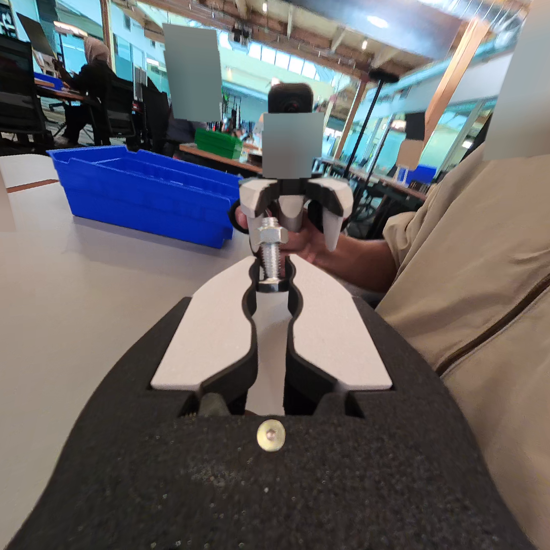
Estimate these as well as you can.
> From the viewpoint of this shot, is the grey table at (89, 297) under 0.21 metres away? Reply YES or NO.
NO
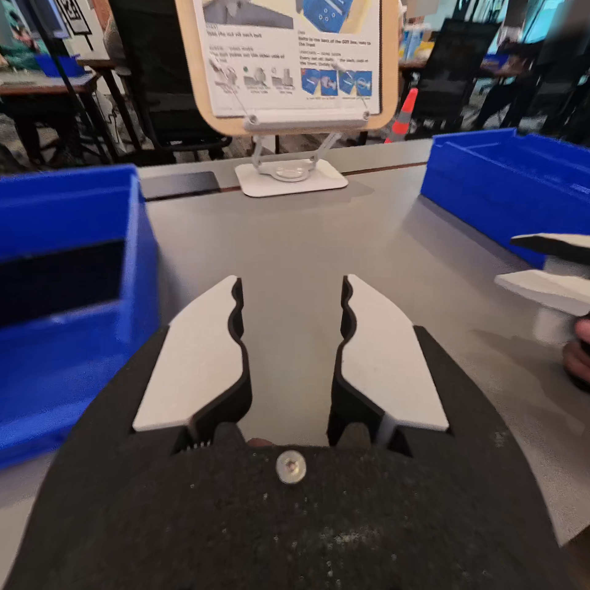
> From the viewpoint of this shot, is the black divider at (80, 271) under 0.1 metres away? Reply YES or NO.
NO
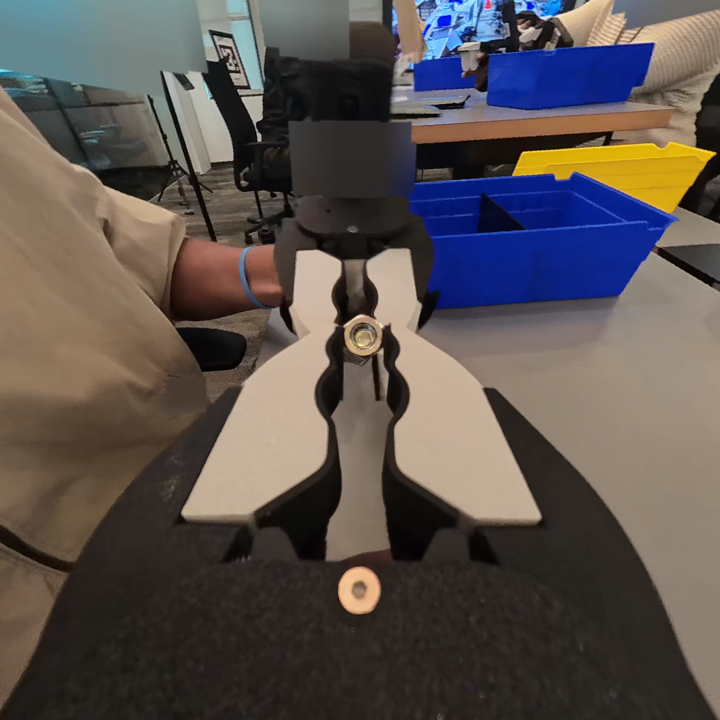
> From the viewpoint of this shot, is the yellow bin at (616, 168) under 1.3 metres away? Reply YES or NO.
YES
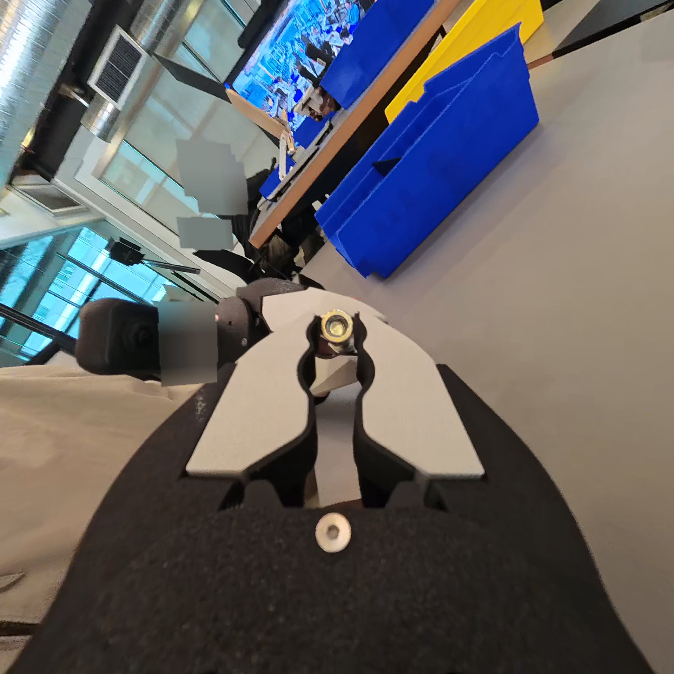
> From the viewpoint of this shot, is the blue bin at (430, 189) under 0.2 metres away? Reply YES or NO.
NO
